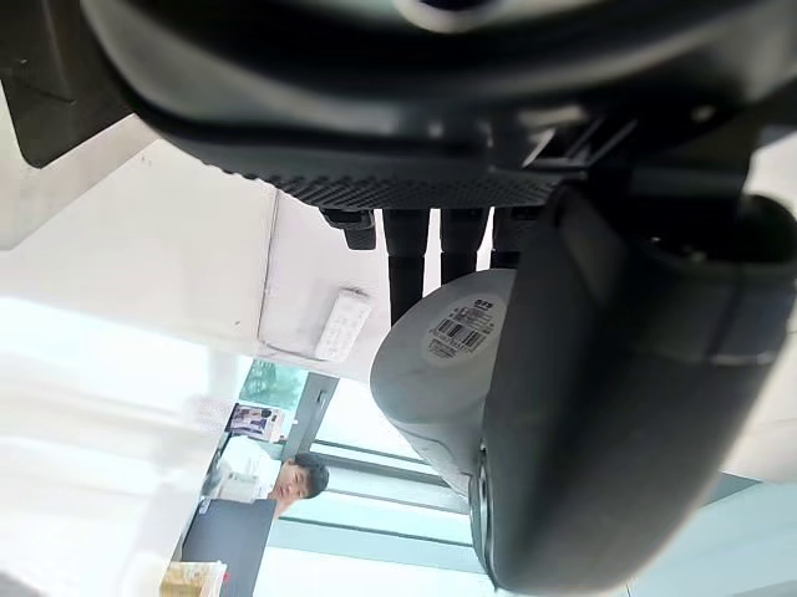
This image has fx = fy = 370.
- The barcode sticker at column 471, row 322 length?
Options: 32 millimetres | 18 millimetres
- 32 millimetres
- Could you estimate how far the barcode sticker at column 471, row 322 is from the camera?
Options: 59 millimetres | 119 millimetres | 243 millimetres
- 119 millimetres
